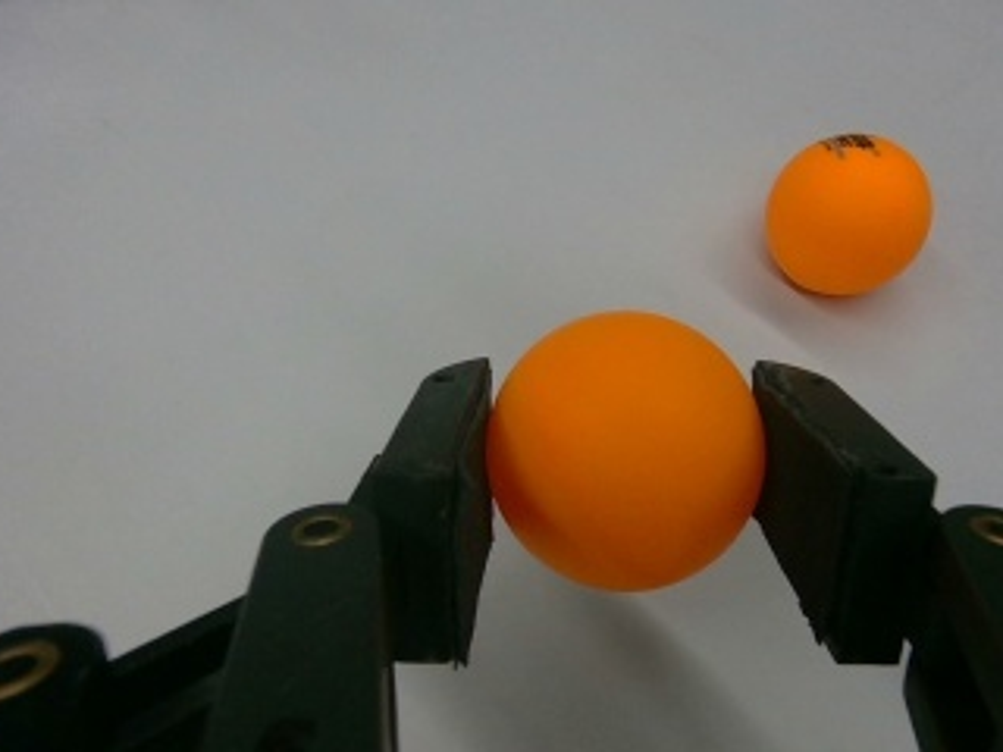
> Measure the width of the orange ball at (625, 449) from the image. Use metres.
0.033 m
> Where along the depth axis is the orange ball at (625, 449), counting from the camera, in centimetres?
7.2 cm
